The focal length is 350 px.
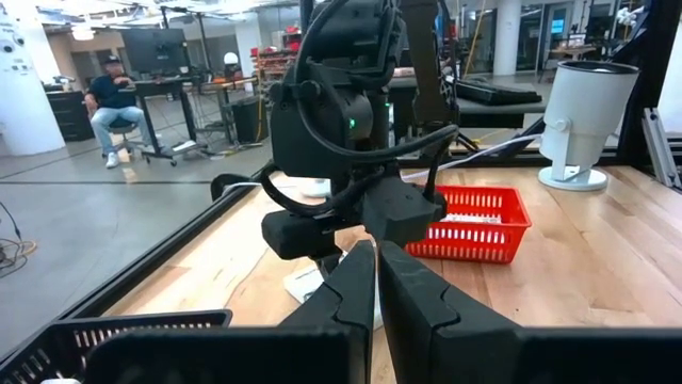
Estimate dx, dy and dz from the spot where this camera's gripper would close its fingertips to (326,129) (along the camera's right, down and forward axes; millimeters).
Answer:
(-22, -64, 127)

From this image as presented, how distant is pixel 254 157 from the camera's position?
3.393 meters

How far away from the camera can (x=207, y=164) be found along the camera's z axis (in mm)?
3307

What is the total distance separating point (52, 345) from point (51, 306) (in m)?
1.711

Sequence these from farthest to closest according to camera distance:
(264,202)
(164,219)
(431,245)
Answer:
(164,219) > (264,202) > (431,245)

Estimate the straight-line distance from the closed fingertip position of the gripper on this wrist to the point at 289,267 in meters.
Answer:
0.363

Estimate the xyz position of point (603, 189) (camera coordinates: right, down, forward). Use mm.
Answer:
(439, -9, 577)

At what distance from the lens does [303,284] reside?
0.409 meters

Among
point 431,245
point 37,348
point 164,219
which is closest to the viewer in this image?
point 37,348

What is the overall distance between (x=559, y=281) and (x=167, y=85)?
11.821 ft

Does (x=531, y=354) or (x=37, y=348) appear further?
(x=37, y=348)

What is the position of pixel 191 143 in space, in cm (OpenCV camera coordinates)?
(-157.9, -53.0, 355.5)

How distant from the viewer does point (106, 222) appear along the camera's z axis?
232.8cm

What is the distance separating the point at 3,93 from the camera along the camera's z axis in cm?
322.6

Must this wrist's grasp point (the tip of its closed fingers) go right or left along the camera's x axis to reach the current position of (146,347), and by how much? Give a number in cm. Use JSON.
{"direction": "left", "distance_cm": 3.0}

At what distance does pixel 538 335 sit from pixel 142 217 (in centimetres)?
271.4

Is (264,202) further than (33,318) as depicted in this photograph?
No

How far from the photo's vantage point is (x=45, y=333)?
28.6cm

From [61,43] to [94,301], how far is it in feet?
15.709

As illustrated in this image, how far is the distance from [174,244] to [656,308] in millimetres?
587

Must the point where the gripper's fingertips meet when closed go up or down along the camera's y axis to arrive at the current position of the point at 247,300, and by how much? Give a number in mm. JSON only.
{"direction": "down", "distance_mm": 104}

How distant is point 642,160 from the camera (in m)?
0.639

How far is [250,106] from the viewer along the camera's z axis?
11.756 ft

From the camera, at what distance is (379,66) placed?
256mm

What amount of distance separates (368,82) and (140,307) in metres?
0.368

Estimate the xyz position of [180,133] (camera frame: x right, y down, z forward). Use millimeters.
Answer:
(-1813, -675, 3810)

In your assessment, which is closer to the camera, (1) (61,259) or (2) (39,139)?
(1) (61,259)
